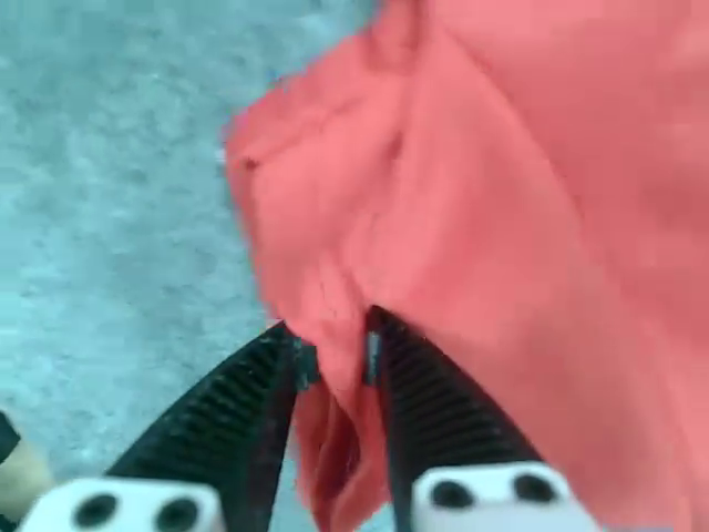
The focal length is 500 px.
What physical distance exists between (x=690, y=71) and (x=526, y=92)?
0.031m

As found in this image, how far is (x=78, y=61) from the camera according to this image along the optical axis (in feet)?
0.312

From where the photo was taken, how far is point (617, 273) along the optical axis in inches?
4.48

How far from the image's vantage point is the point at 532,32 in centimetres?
9.3

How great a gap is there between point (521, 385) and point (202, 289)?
0.264 ft

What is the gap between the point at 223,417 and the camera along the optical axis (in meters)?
0.094

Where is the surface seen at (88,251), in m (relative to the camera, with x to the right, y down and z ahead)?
(-0.058, -0.002, 0.113)

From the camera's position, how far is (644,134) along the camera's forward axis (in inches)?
3.99

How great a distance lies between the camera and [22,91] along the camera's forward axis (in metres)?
0.097

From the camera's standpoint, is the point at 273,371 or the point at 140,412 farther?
the point at 140,412

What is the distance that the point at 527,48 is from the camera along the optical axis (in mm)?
94

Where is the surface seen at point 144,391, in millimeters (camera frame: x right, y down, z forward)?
(-53, 34, 131)

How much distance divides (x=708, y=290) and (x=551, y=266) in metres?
0.038

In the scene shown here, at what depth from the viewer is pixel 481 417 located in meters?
0.093

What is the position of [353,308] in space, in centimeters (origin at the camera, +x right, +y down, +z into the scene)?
(0.1, 1.1, 11.7)

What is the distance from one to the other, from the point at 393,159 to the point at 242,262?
1.62 inches

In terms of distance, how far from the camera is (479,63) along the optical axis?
0.095 meters

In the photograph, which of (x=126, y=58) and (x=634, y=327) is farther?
(x=634, y=327)

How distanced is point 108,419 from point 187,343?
0.114ft

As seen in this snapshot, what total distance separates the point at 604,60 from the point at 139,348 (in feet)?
0.393
